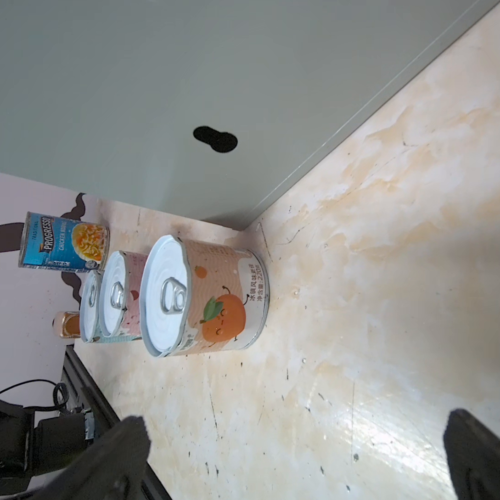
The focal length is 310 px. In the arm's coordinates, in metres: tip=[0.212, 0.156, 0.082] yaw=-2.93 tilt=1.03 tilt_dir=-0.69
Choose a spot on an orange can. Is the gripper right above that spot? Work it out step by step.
Orange can: pixel (210, 296)
Going straight down, the gripper lands at: (403, 398)
Gap right in the picture ≈ -0.095 m
Gap up in the picture ≈ 0.050 m
Picture right, in the arm's axes = (cos(yaw), sin(yaw)) = (cos(-2.93), sin(-2.93)) = (-0.978, -0.210)
Picture up, in the arm's axes = (-sin(yaw), cos(yaw)) = (0.210, -0.978)
Move = gap right · picture right + gap up · picture up = -0.095 · (-0.978, -0.210) + 0.050 · (0.210, -0.978) = (0.103, -0.029) m
New position = tip + move = (0.212, 0.156) + (0.103, -0.029) = (0.315, 0.127) m
Length of the move = √(0.103² + (-0.029)²) = 0.107 m
Lined up (within 0.02 m)? 0.107 ≥ 0.02, so no
